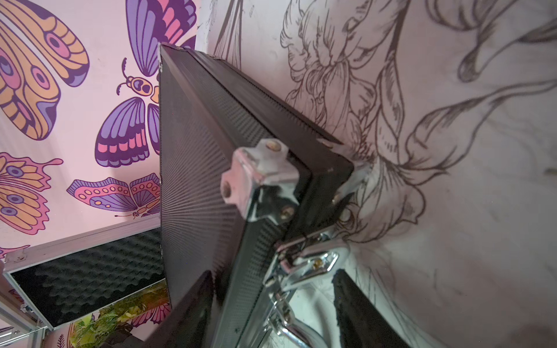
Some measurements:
1. Depth of the point at (346, 74) from the viewer? (in cm) Round it. Digits only.
10
2. closer to camera: the point at (326, 52) or the point at (447, 50)?
point at (447, 50)
3. Give the 3D distance separating the point at (125, 62) and the point at (326, 52). (in cm) Round it. Digits only.
35
4. In this picture, how far from the camera is the point at (224, 165)? (in cm) Round it. Digits only.
8
5. depth of the point at (125, 62)
(in cm) Round it. Digits only.
31
6. Distance from the point at (447, 50) to the point at (346, 74)? (in cm) Round it. Digits only.
4
7. how far away is the point at (417, 88) from the camera in this shot
(in cm) Round it. Digits only.
8
8. Distance of the point at (245, 158) relative to the point at (417, 88)? (in cm) Round it. Digits only.
7
